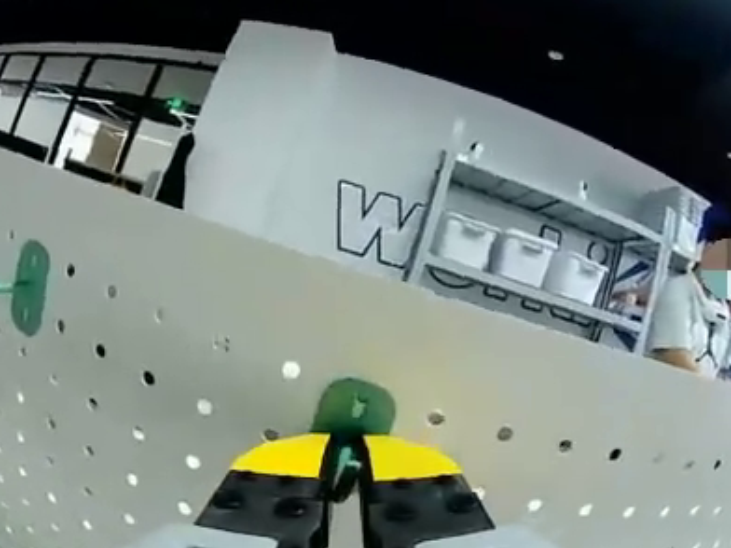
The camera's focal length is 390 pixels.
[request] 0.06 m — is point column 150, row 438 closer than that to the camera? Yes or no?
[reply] No.
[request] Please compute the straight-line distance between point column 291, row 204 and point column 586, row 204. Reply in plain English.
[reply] approx 1.89 m
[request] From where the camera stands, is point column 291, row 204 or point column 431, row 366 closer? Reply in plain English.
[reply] Pretty sure it's point column 431, row 366.
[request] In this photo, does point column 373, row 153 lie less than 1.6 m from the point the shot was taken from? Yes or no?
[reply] No.
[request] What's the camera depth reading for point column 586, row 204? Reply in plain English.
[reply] Point column 586, row 204 sits about 2.01 m away.
